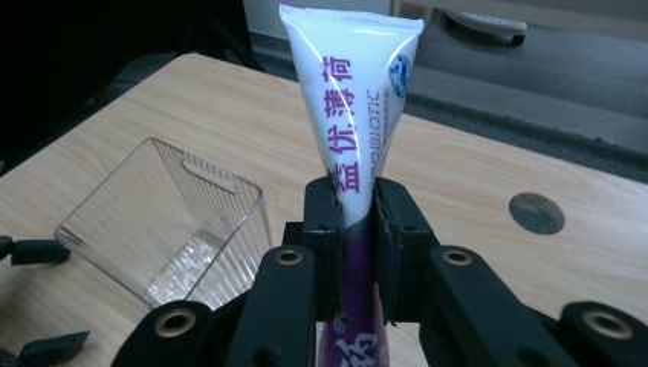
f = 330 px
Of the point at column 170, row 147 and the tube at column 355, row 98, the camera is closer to the tube at column 355, row 98.
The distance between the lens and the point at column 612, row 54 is one hundred fifty centimetres.
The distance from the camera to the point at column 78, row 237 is twenty-two centimetres.
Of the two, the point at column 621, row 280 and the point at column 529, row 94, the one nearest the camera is the point at column 621, row 280.
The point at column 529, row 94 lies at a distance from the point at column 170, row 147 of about one hundred fifty-one centimetres.
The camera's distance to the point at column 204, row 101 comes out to forty-six centimetres.
